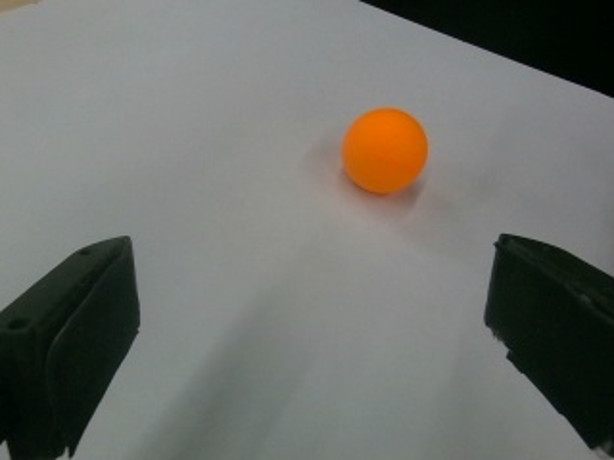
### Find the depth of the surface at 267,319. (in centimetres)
15.8 cm

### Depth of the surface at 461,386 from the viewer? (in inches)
6.2 in

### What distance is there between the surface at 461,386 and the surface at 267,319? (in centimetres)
7.5 cm

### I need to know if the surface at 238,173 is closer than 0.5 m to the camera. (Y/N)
Y

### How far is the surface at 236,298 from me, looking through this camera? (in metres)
0.161 m

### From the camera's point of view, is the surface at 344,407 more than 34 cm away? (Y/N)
N

